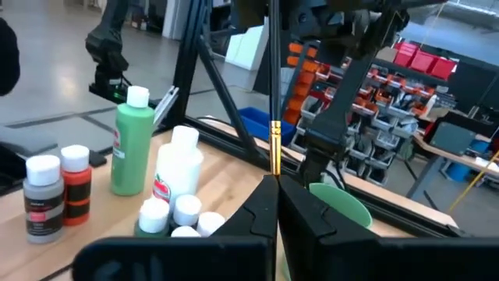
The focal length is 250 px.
| length (the tall green bottle at (x=136, y=113)) | 0.164 m. |
